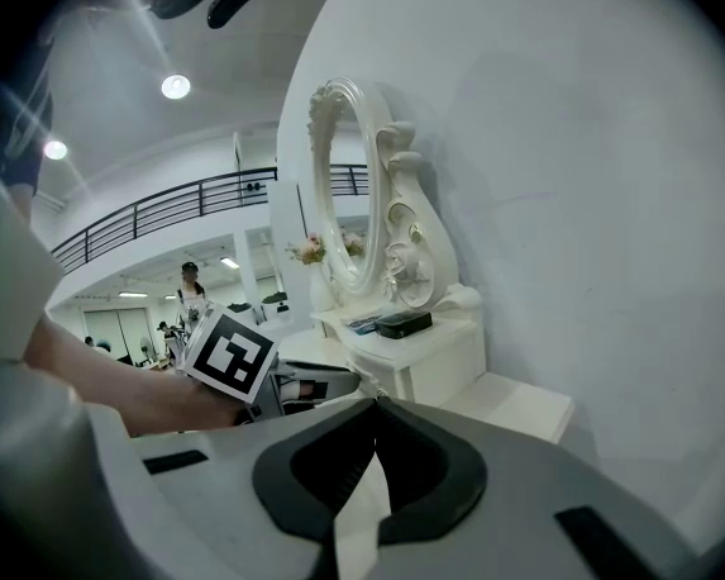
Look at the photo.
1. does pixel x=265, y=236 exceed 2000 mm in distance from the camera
Yes.
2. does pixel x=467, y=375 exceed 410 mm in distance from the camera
No.
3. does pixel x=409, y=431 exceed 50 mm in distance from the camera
Yes.
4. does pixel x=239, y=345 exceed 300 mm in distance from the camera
No.
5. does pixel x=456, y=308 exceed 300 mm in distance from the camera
No.
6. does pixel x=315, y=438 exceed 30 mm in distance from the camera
Yes.
